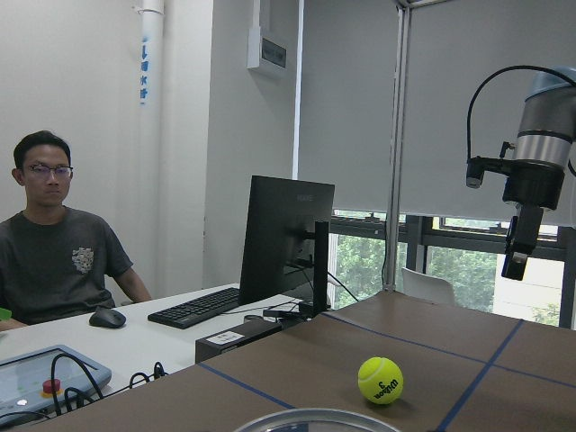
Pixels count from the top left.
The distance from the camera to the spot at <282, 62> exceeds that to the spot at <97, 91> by 0.36 m.
